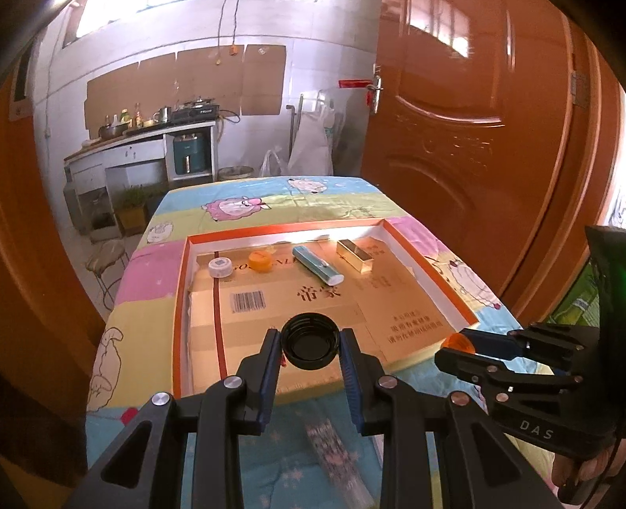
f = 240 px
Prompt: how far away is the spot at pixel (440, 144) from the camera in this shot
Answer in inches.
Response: Around 25.1 in.

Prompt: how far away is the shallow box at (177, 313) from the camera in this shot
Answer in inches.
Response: Around 7.8 in.

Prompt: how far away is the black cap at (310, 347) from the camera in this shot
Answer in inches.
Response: Around 4.4 in.

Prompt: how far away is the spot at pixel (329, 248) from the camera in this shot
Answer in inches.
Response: Around 13.8 in.

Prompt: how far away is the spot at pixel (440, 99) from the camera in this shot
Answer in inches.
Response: Around 22.7 in.

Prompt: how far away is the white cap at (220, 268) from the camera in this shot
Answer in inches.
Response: Around 10.7 in.

